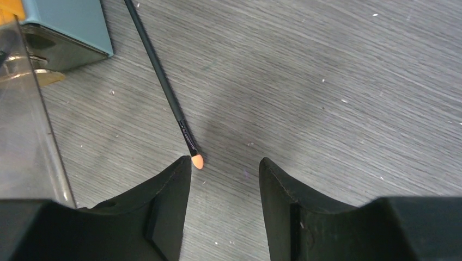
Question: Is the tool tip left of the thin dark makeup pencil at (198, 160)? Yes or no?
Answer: No.

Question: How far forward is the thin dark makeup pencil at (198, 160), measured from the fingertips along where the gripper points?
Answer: ~2 cm.

